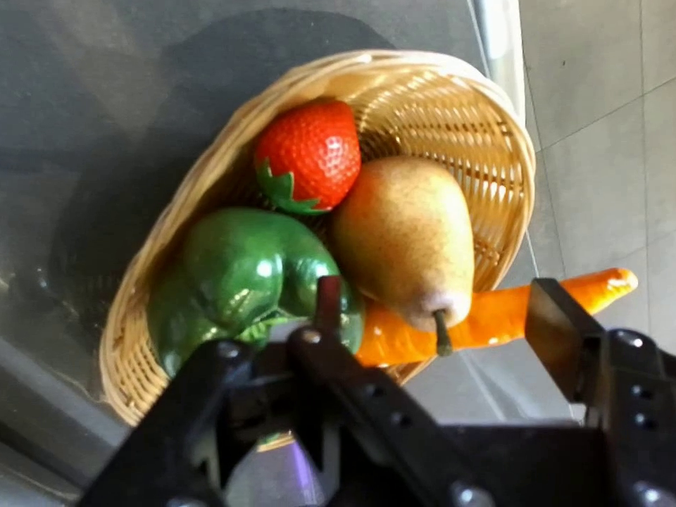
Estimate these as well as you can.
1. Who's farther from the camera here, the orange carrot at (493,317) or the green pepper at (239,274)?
The orange carrot.
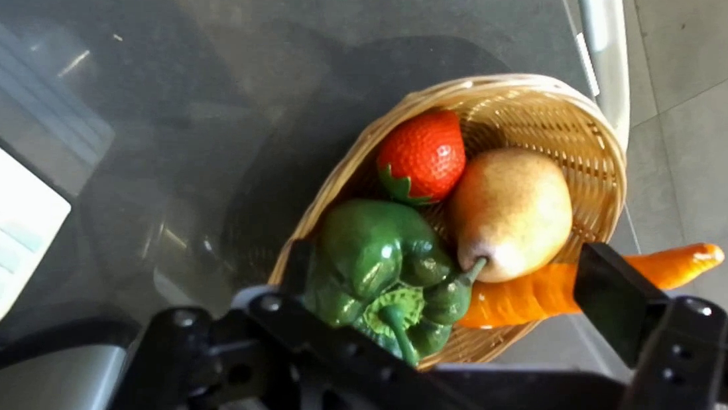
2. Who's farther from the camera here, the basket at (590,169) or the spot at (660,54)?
The spot at (660,54).
